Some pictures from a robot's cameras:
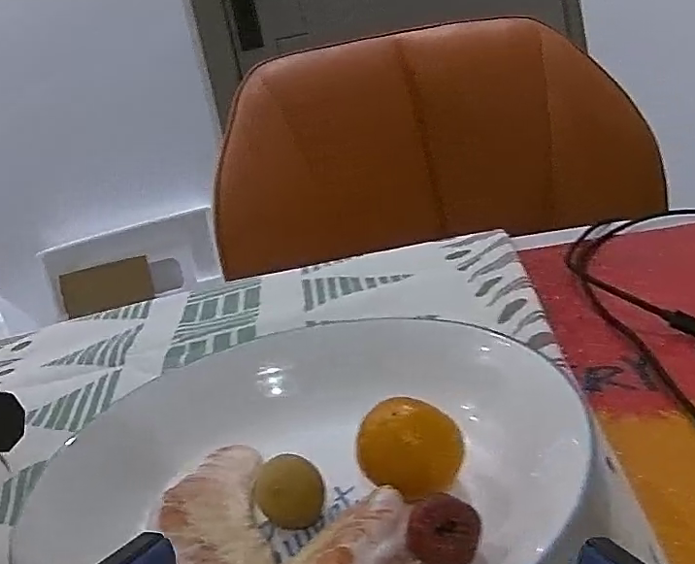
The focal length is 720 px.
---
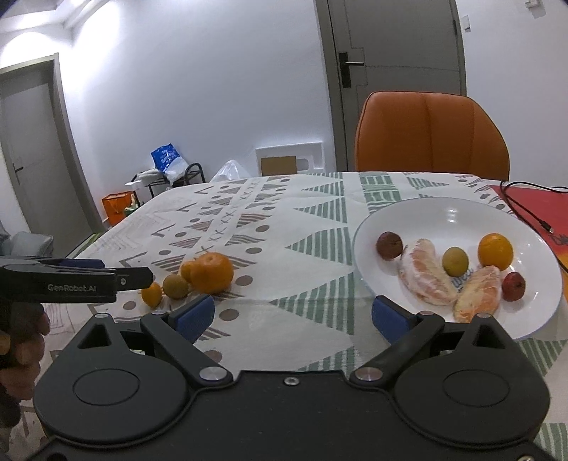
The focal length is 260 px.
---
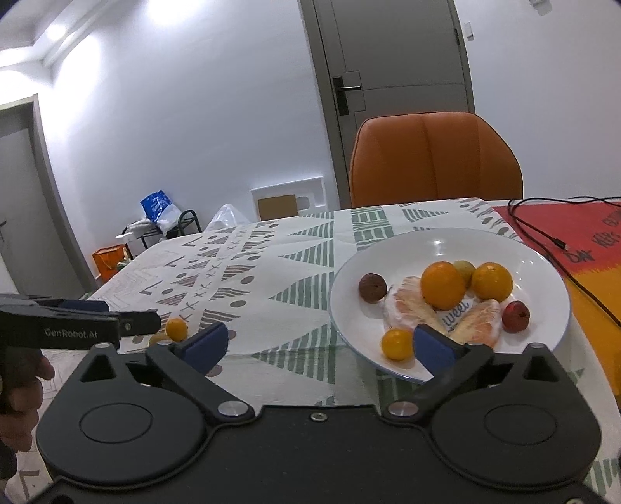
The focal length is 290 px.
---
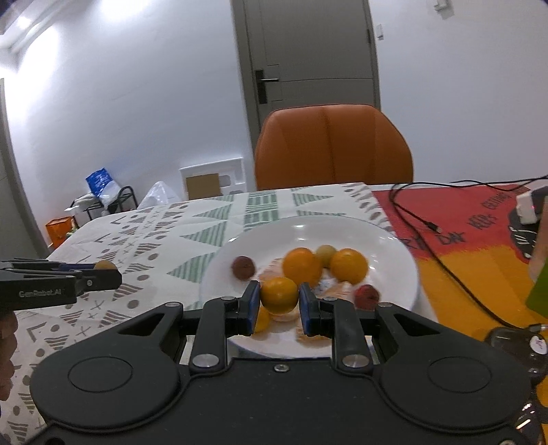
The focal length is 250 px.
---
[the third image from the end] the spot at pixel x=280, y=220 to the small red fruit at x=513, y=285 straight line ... 29 cm
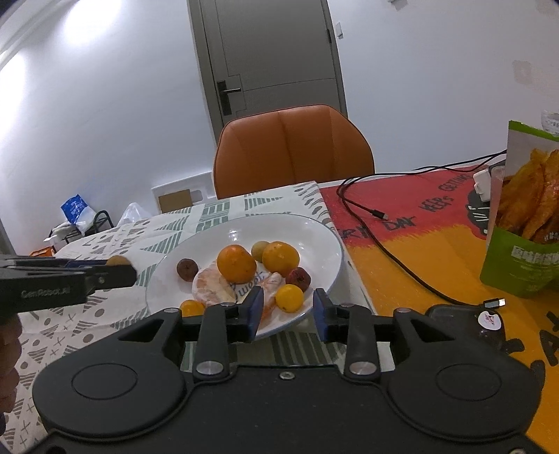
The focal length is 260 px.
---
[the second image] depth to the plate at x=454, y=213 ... 27 cm
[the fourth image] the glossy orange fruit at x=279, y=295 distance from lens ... 13 cm
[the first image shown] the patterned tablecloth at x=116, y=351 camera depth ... 46 cm
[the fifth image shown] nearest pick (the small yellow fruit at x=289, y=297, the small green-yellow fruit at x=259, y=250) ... the small yellow fruit
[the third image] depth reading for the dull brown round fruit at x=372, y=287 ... 26 cm
